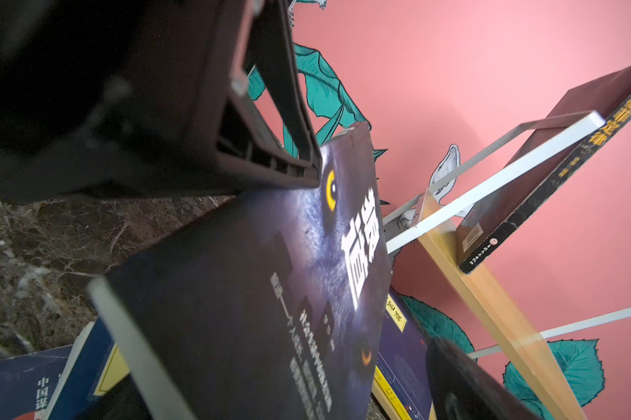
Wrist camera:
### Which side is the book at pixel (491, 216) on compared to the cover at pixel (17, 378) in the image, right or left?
right

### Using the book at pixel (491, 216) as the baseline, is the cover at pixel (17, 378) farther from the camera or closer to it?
closer

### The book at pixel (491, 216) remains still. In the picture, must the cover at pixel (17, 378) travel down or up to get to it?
up

